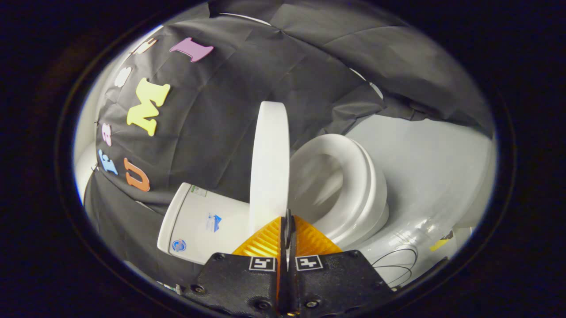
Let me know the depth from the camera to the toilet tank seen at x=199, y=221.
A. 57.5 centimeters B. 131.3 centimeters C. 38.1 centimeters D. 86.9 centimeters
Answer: C. 38.1 centimeters
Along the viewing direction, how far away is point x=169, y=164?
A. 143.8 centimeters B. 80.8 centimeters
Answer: B. 80.8 centimeters
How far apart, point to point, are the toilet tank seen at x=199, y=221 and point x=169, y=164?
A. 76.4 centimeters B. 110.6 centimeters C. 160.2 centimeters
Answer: A. 76.4 centimeters
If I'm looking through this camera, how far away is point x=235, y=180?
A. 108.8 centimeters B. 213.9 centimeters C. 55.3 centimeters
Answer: A. 108.8 centimeters
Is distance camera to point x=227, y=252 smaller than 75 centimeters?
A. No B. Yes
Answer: B. Yes
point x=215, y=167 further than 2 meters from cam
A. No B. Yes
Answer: A. No
